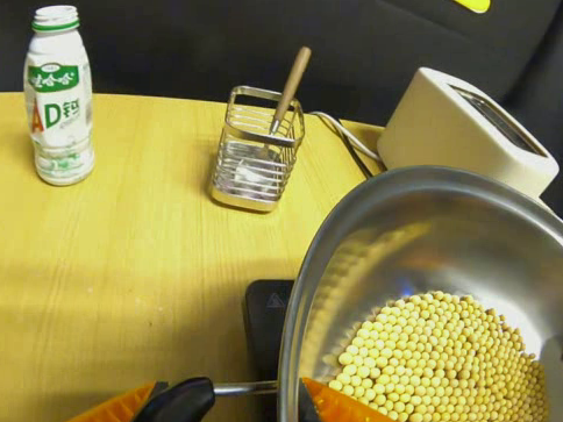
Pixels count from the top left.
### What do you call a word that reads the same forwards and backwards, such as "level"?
A palindrome

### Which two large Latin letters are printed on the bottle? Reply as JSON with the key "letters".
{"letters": "AD"}

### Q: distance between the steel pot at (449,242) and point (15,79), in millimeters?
Around 624 mm.

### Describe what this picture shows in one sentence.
On a light wooden table, an orange and black gripper is at the edge of a shiny metal pot of small round yellow beans, with a white bottle, a wire basket holding a utensil, and a white device behind.

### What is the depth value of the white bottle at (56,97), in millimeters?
Around 264 mm.

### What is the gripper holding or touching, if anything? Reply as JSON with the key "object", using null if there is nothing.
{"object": "metal pot"}

